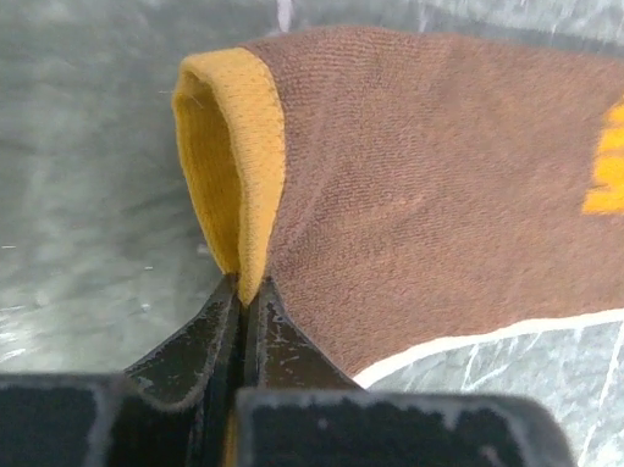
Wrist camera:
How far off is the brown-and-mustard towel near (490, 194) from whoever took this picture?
Roughly 0.222 meters from the viewpoint.
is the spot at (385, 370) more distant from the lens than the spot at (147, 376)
Yes
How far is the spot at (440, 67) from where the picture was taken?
The camera is 0.193 meters from the spot at (440, 67).
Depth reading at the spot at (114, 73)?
Close to 0.148 meters.
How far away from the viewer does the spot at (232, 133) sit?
The camera is 0.126 meters from the spot at (232, 133).
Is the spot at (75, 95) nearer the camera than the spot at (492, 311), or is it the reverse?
That's the spot at (75, 95).
